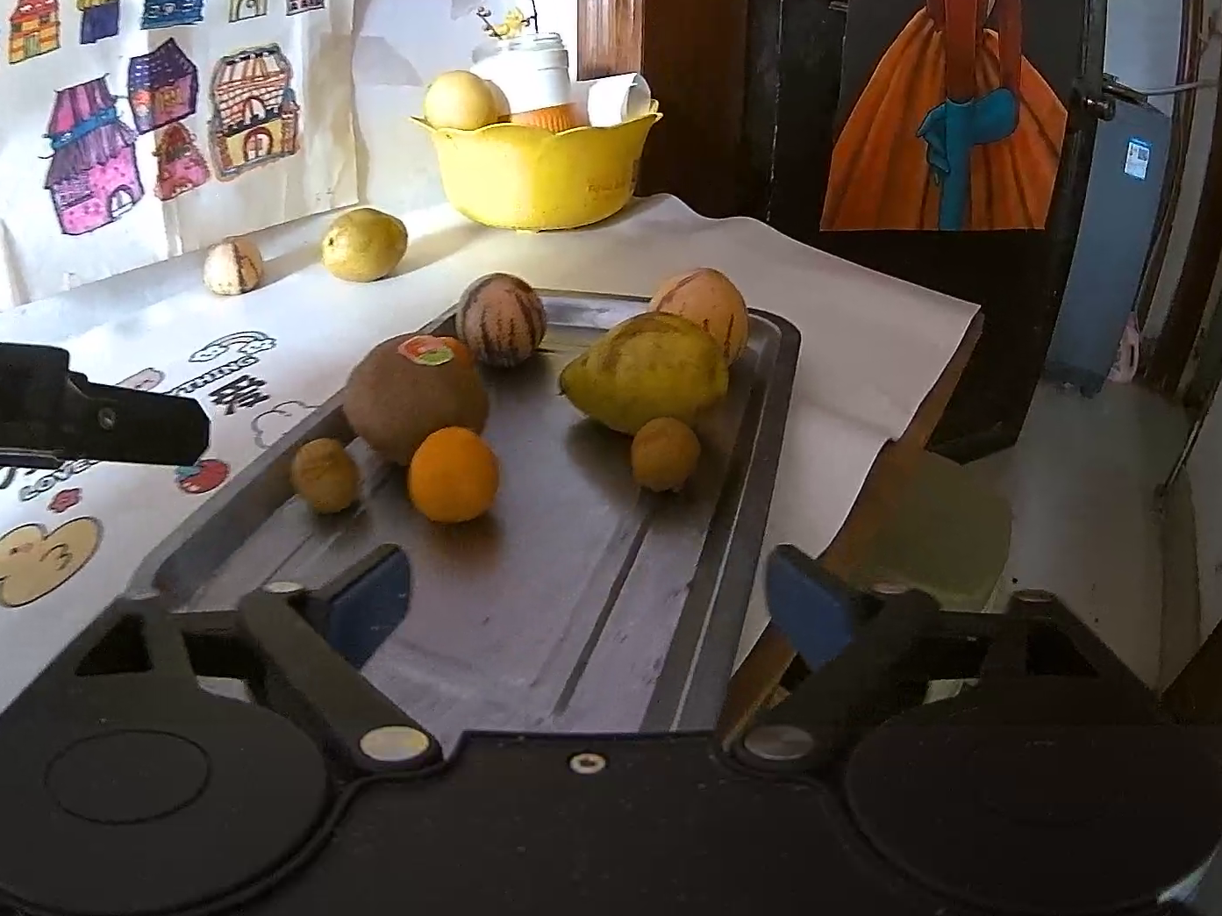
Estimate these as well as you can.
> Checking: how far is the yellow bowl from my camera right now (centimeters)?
48.0 cm
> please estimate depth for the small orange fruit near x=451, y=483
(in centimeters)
22.9 cm
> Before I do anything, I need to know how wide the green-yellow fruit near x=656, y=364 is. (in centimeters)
5.7 cm
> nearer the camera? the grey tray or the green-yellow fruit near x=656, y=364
The grey tray
